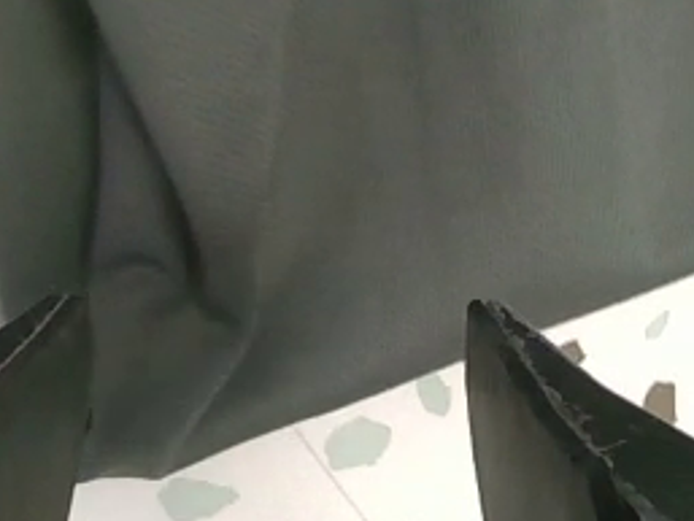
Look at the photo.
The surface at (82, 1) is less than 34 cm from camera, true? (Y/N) Y
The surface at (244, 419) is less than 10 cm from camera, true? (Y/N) N
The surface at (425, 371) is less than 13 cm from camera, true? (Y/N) N
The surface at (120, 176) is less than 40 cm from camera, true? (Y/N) Y
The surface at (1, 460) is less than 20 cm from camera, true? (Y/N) Y
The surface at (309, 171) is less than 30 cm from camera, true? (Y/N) Y
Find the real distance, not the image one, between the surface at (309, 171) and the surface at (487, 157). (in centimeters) I get 4.2 cm.
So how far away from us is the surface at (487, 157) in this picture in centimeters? 22.3 cm.
